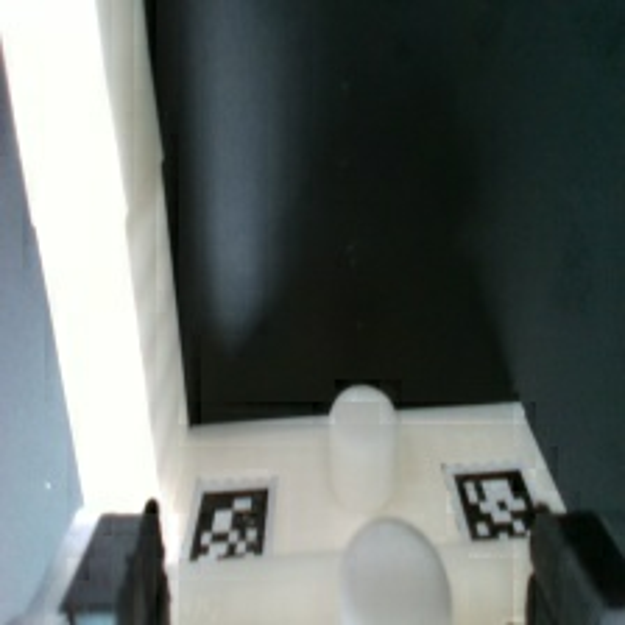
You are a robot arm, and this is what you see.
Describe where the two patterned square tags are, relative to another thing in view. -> The two tags are on a white surface, one on either side of a white rounded peg.
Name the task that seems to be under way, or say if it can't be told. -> Can't tell from this photo
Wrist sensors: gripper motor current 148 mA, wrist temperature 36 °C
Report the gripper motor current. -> 148 mA
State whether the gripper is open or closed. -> Open
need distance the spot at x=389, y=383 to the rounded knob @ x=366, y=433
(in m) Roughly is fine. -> About 0.04 meters.
